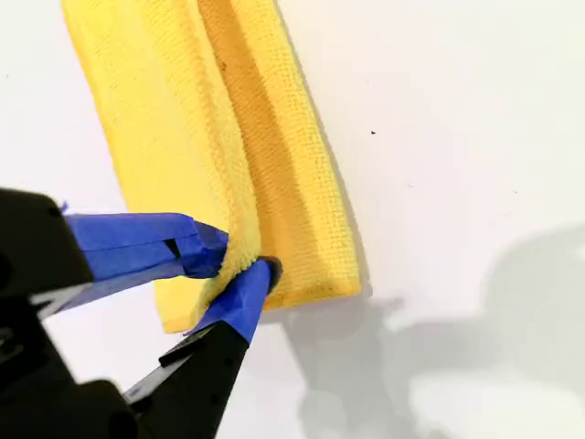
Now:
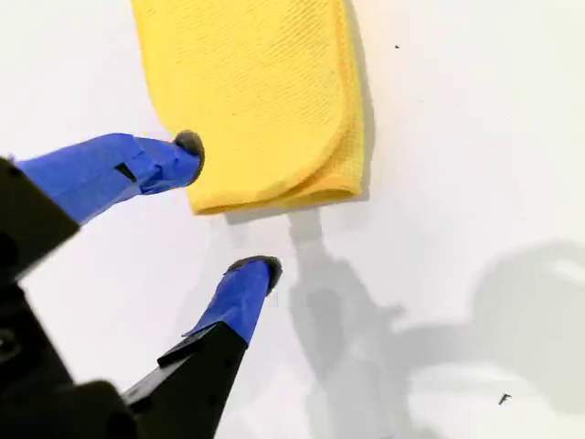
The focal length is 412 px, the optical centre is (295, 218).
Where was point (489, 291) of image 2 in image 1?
[527, 381]
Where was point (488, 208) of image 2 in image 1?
[508, 287]
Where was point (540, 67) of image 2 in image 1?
[536, 129]
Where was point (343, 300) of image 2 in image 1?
[363, 403]
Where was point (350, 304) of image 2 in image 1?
[372, 407]
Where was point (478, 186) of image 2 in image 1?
[491, 264]
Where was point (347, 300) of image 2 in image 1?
[368, 403]
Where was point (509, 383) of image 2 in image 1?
out of view
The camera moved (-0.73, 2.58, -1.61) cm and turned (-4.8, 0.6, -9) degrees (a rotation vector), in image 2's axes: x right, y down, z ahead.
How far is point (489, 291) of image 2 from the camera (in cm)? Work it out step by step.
Match in image 1: (527, 381)
Lens distortion: small
With the camera's turn undone = (527, 381) rotated by (4.8, -0.6, 9) degrees = (489, 374)
Shift in y = 374 − 291 = 83 px
Pixels from centre = 374 − 218 = 156 px
Depth = (focal length × move down − pixels from centre × move ahead) ÷ shift = (412 × 2.58 − 156 × (-1.61)) ÷ 83 = (1062.96 − (-251.16)) ÷ 83 = 1314.12 ÷ 83 = 15.8 cm
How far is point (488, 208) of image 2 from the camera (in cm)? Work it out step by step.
Match in image 1: (508, 287)
Lens distortion: small
With the camera's turn undone = (508, 287) rotated by (4.8, -0.6, 9) degrees = (489, 283)
Shift in y = 283 − 208 = 75 px
Pixels from centre = 283 − 218 = 65 px
Depth = (focal length × move down − pixels from centre × move ahead) ÷ shift = (412 × 2.58 − 65 × (-1.61)) ÷ 75 = (1062.96 − (-104.65)) ÷ 75 = 1167.61 ÷ 75 = 15.6 cm
